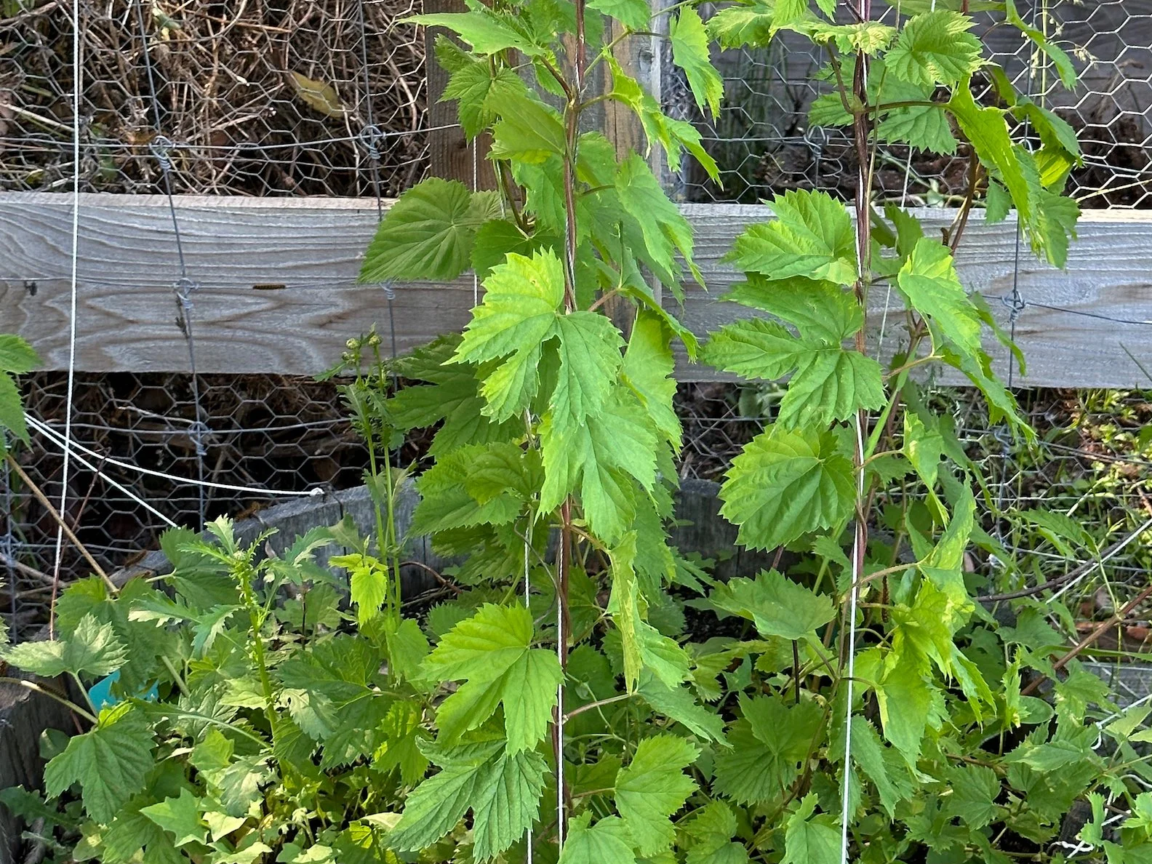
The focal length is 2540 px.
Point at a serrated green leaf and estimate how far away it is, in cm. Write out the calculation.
Location: (514, 328)
Endpoints: (490, 416), (544, 248)
Apparent size = sqrt((544 - 490)**2 + (416 - 248)**2) = 176 px
Actual size ~ 8.4 cm
Distance from the camera = focal length * actual size / apparent size = 2540 * 8.4 / 176 = 121.2 cm
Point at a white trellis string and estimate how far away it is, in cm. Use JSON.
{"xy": [844, 805], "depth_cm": 138.2}
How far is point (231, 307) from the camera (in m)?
1.881
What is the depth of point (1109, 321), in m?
1.864
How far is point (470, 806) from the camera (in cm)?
133.3
